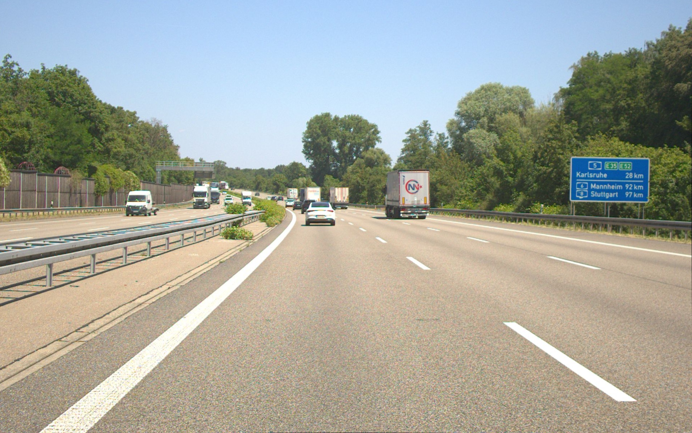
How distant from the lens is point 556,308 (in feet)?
56.4

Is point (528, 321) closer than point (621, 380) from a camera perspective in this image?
No

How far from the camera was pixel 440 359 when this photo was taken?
11.9 m

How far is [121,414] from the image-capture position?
29.1ft

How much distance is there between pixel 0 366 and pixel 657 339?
6933 millimetres

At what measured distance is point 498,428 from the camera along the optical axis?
8.35 metres

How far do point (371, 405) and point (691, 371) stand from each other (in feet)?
10.9

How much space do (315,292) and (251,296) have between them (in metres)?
1.31

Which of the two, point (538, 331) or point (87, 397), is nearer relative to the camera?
point (87, 397)

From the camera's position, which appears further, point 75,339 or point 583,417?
point 75,339

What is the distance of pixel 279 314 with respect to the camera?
1640cm

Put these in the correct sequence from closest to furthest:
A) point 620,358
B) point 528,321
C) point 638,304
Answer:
point 620,358
point 528,321
point 638,304

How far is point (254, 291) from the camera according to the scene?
66.7ft

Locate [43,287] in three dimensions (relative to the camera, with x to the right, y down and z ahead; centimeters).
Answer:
(-497, 124, 2045)

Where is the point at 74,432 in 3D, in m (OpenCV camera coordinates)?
(-1.77, 1.43, 8.09)

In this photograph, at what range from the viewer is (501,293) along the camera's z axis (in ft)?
64.9

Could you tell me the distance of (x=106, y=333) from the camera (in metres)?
14.2

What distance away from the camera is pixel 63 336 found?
13.8 m

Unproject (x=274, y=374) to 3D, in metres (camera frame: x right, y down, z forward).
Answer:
(-0.60, 1.41, 10.81)

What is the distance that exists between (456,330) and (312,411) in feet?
18.4

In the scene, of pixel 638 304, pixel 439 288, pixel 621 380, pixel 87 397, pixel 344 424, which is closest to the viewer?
pixel 344 424

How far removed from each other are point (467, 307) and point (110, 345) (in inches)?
245

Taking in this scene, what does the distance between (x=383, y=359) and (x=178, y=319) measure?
15.3ft
